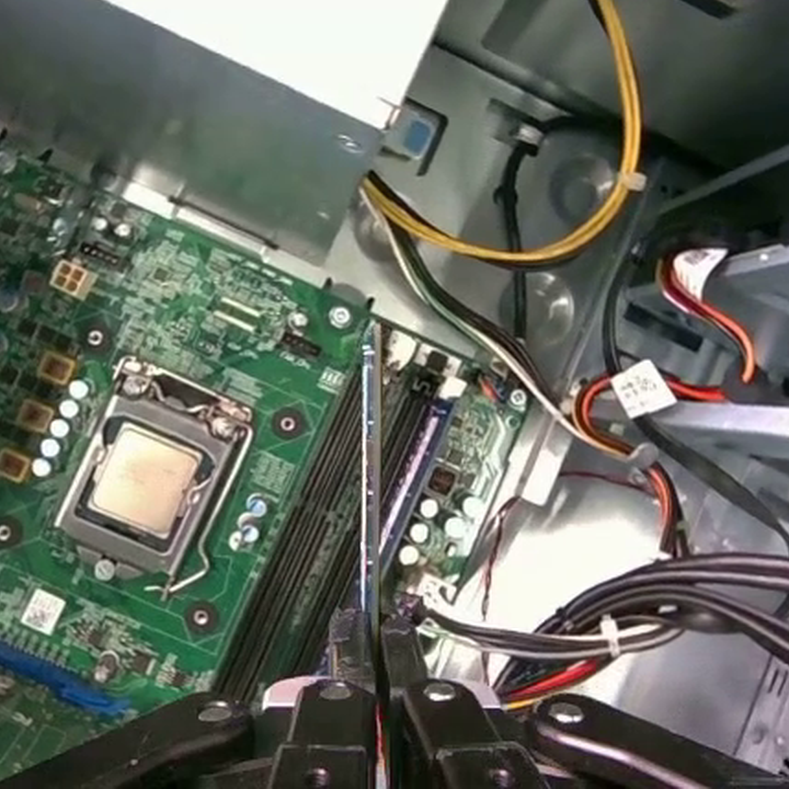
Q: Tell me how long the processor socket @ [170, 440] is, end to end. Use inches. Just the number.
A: 2.8
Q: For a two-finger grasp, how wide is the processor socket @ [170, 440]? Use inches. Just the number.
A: 1.9
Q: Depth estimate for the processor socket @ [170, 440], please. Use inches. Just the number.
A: 10.1
